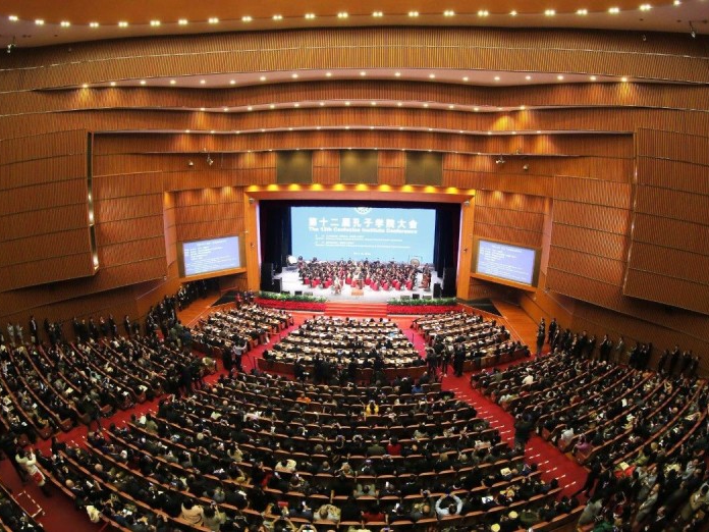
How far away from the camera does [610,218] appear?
15875mm

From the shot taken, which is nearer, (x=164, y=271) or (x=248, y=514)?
(x=248, y=514)

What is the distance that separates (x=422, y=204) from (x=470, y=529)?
1772 cm

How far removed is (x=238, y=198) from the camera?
22.7 m

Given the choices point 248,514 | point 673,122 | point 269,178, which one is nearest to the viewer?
point 248,514

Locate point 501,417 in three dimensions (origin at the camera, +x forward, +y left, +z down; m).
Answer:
(12.40, -3.54, 3.64)

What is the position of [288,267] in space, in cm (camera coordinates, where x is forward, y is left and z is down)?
(2660, 336, 8)

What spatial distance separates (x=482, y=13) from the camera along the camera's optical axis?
535 inches

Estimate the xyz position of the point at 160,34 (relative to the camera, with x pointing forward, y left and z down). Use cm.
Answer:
(1584, 590, -705)

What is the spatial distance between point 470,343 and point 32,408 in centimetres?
1202

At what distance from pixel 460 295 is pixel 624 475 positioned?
14213mm

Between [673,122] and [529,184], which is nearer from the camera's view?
[673,122]

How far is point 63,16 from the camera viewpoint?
13387 mm

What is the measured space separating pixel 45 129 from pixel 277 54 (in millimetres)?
7848

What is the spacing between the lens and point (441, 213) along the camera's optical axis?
82.1 ft

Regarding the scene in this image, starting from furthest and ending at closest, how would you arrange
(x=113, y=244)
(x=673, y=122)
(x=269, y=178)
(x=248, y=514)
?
1. (x=269, y=178)
2. (x=113, y=244)
3. (x=673, y=122)
4. (x=248, y=514)

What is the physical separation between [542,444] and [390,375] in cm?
483

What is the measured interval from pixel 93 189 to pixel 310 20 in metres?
9.02

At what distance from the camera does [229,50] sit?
1585 centimetres

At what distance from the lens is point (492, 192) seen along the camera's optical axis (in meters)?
21.4

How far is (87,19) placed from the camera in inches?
541

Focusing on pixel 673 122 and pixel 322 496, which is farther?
pixel 673 122

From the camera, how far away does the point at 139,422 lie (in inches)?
428
